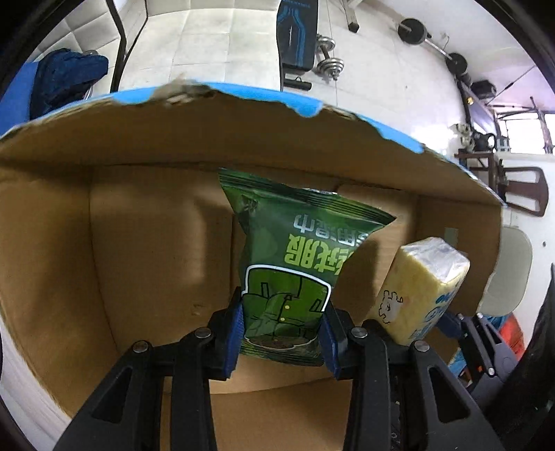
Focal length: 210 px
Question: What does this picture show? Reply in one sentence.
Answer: Blue-tipped gripper fingers hold a green packet over an open cardboard box, with a yellow pack to the right and a room in the background.

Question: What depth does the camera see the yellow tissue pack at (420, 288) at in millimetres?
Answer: Around 92 mm.

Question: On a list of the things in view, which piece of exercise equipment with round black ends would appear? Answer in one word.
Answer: Dumbbell

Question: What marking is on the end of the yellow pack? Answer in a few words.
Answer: A small white cartoon animal

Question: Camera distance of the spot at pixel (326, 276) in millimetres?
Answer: The depth is 87 mm.

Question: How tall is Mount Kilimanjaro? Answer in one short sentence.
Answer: Mount Kilimanjaro is about 5,895 metres tall.

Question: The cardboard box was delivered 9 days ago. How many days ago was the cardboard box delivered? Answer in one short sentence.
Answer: It was delivered 9 days ago.

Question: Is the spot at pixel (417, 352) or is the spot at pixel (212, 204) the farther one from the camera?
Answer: The spot at pixel (212, 204) is the more distant one.

